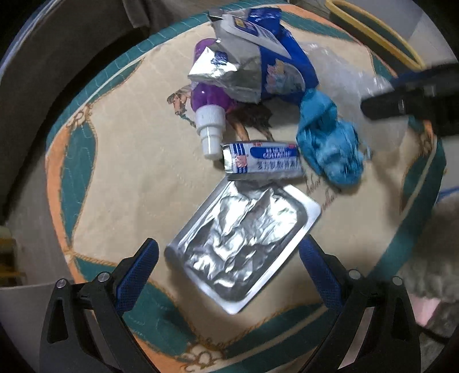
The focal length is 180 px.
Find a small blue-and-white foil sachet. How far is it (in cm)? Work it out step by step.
Position in the image: (262, 158)
Edges: (263, 141), (263, 180)
Size in pixels = 180 − 141 = 39 px
True size ≈ 2.6 cm
Depth = focal length × true size ÷ size in pixels = 180 × 2.6 ÷ 39 = 12.0 cm
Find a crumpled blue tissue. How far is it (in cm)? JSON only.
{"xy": [330, 146], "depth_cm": 9.9}
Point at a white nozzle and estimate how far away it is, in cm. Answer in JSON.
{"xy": [208, 106], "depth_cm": 11.5}
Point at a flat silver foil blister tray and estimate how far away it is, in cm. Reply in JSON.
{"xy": [244, 247], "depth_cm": 10.9}
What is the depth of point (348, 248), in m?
0.105
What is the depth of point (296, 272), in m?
0.106
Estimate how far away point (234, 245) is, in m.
0.110
